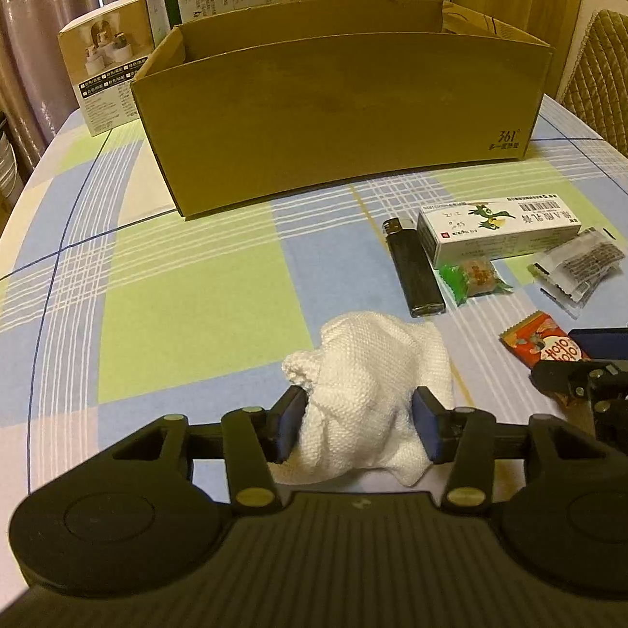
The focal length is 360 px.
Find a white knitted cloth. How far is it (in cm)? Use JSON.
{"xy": [366, 369], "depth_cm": 13.5}
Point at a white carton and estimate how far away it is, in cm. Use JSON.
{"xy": [514, 225], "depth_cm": 23.4}
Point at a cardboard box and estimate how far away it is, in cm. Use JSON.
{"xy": [292, 94], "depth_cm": 21.4}
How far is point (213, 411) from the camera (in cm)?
18.4
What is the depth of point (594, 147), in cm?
36.9
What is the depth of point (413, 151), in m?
0.289
